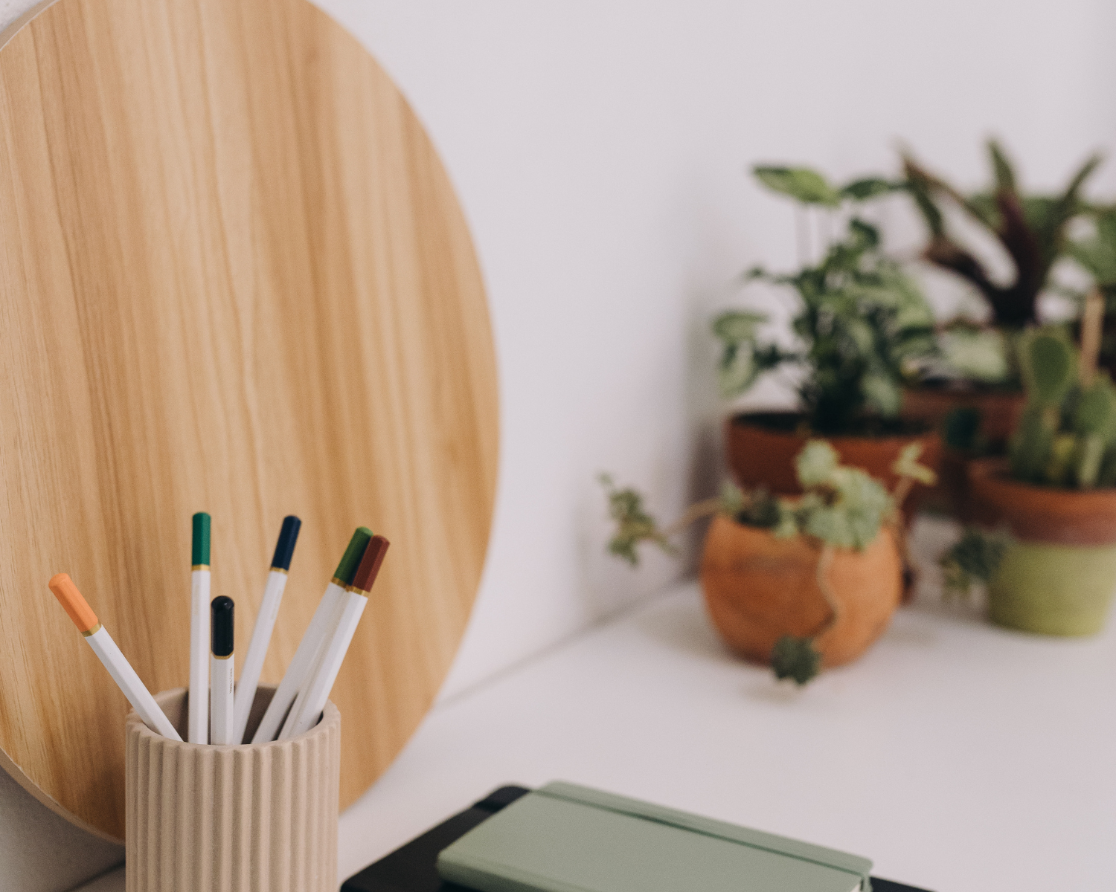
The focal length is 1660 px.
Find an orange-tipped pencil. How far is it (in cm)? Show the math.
Position in the image: (111, 655)
Edges: (55, 575), (171, 738)
Size in the image = √((171 − 55)² + (738 − 575)²) = 200 px
True size ≈ 7.2 cm
Depth = focal length × true size / size in the image = 1660 × 7.2 / 200 = 59.8 cm
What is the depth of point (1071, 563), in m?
1.07
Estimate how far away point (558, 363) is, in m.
0.99
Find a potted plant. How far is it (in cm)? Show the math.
Position in the image: (832, 350)
Edges: (798, 490), (854, 181)
Size in the image = √((854 − 798)² + (490 − 181)²) = 314 px
True size ≈ 21.6 cm
Depth = focal length × true size / size in the image = 1660 × 21.6 / 314 = 114.2 cm
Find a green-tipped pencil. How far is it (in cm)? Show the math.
Position in the image: (200, 629)
Edges: (198, 742), (202, 511)
Size in the image = √((202 − 198)² + (742 − 511)²) = 231 px
True size ≈ 8.6 cm
Depth = focal length × true size / size in the image = 1660 × 8.6 / 231 = 61.8 cm
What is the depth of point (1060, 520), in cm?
107.0
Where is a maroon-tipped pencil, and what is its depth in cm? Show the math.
Position in the image: (335, 644)
Edges: (286, 739), (382, 537)
Size in the image = √((382 − 286)² + (739 − 537)²) = 224 px
True size ≈ 8.4 cm
Depth = focal length × true size / size in the image = 1660 × 8.4 / 224 = 62.2 cm
